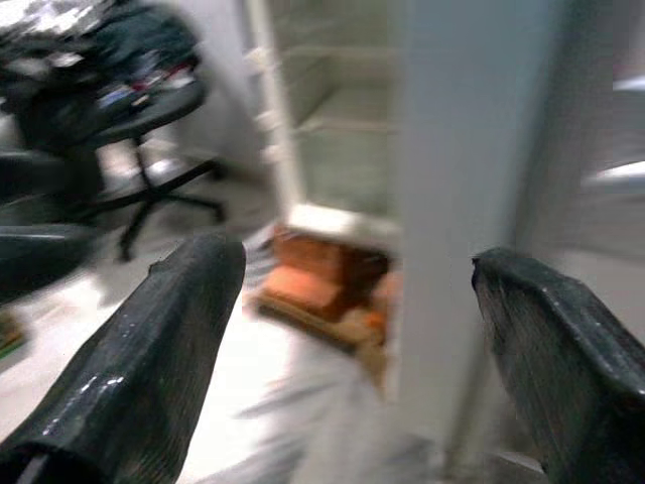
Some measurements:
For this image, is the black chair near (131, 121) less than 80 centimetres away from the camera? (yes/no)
no
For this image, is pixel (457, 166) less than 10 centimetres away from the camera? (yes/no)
no
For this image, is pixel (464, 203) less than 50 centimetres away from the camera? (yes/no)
yes
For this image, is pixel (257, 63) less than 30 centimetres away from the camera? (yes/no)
no
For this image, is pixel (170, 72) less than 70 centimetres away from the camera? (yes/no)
no
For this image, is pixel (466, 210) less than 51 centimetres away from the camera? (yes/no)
yes
